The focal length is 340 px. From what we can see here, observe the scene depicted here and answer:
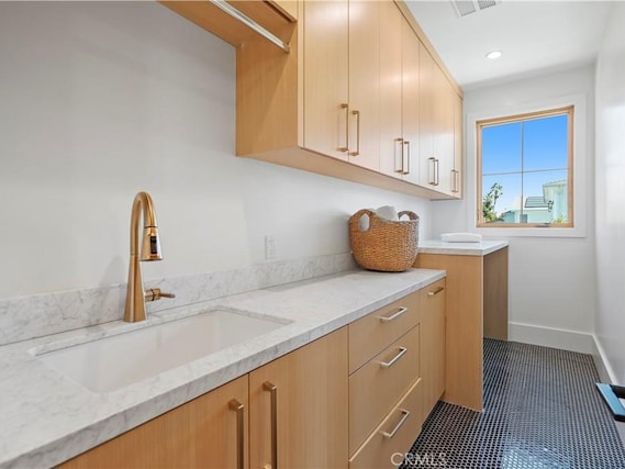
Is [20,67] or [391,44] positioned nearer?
[20,67]

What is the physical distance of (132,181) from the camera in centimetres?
111

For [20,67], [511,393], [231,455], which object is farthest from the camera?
[511,393]

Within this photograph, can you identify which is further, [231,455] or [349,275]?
[349,275]

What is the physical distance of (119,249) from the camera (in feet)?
3.55

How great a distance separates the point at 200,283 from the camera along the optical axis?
128 cm

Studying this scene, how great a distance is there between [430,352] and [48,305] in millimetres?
1667

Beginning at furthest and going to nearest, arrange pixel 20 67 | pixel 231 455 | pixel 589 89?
pixel 589 89 > pixel 20 67 > pixel 231 455

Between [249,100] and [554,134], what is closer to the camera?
[249,100]

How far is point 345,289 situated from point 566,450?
1.37m

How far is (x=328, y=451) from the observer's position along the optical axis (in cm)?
101

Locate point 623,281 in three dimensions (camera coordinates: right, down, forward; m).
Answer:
(1.63, 0.25, 1.72)

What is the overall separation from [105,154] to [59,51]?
283mm

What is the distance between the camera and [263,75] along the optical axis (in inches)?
52.6

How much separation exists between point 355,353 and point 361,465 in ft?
1.34

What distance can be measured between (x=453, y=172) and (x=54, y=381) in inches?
121

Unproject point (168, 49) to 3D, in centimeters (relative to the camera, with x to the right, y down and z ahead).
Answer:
(-50, -64, 121)

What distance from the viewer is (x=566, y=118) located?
296cm

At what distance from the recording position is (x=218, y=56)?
1.37 meters

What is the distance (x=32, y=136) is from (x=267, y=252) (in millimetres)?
911

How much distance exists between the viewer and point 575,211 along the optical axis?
2864 millimetres

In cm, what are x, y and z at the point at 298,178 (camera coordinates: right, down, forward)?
(-7, -29, 177)

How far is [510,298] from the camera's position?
3.17 m
